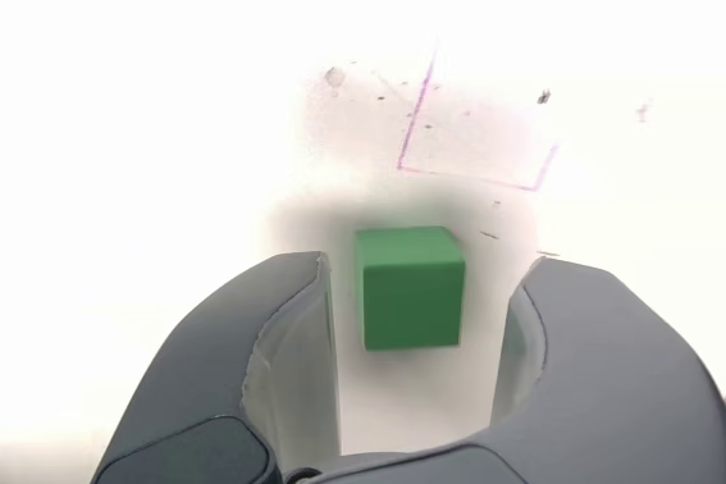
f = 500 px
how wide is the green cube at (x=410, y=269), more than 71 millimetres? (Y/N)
N
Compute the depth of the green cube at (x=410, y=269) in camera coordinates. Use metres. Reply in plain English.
In camera coordinates, the green cube at (x=410, y=269) has a depth of 0.192 metres.
